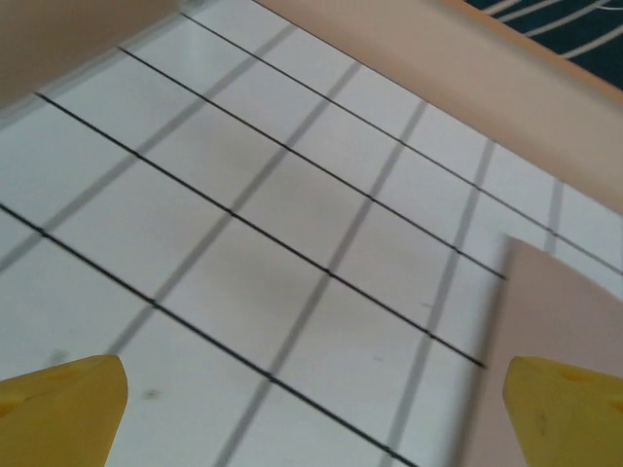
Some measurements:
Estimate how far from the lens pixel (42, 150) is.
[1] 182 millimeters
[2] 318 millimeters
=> 2
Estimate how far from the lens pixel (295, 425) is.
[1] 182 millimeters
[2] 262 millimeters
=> 2
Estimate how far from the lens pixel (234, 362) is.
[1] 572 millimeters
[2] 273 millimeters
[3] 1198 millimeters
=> 2
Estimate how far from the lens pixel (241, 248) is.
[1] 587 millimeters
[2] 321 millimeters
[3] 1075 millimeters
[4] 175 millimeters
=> 2
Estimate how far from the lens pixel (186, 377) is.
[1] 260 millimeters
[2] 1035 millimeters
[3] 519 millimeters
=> 1
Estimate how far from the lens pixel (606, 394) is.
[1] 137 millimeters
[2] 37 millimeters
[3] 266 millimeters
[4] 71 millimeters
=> 4
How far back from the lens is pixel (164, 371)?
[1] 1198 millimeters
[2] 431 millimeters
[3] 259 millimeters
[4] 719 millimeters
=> 3
